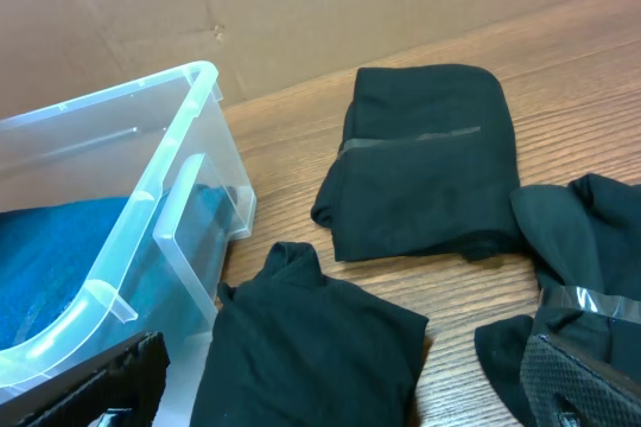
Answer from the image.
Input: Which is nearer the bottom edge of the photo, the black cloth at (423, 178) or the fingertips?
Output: The fingertips
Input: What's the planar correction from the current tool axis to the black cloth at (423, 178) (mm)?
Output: Right: 59 mm, down: 29 mm
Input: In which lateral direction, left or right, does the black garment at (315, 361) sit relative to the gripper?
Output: Left
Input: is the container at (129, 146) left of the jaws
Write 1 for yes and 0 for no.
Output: 1
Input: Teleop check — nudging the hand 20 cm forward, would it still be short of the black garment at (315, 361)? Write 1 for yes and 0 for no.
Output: 0
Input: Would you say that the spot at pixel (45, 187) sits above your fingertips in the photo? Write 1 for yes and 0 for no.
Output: 1
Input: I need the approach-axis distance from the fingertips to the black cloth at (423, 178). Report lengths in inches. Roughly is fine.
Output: 8 in
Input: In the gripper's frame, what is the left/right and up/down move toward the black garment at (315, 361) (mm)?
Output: Left: 16 mm, down: 86 mm
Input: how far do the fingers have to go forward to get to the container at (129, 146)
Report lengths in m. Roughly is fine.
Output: 0.29 m
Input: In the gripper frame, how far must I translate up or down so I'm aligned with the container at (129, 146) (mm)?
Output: Down: 26 mm
